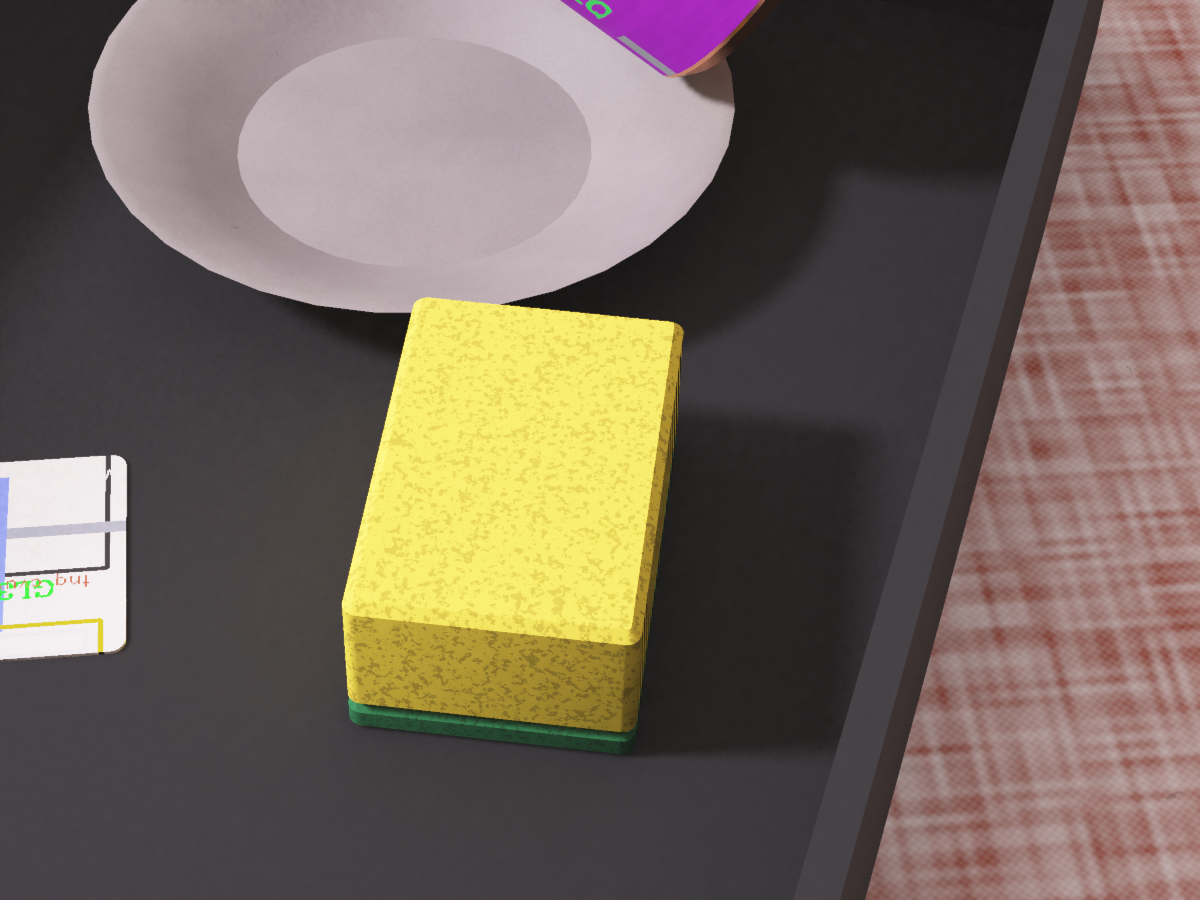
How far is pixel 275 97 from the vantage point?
651 mm

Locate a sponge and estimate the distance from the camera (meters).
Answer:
[515, 527], 0.514 meters

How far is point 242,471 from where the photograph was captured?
572 millimetres

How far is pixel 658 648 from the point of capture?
1.777 feet

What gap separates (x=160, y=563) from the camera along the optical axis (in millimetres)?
554

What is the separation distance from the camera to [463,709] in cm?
51.7

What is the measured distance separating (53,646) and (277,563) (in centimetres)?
4.9

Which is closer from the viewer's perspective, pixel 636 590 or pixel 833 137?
pixel 636 590

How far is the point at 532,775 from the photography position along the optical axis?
519 millimetres

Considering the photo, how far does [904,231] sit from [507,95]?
0.339 ft

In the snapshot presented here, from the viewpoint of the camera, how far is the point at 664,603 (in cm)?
55.0

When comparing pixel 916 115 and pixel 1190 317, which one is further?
pixel 916 115

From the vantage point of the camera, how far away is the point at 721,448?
580mm

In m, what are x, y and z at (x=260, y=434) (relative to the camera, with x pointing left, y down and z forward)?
(0.073, -0.003, 0.579)

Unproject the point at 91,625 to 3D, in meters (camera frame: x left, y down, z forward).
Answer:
(0.103, 0.035, 0.541)

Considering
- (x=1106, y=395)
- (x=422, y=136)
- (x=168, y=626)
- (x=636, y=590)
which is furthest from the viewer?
(x=422, y=136)

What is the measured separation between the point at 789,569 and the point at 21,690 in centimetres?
15.8
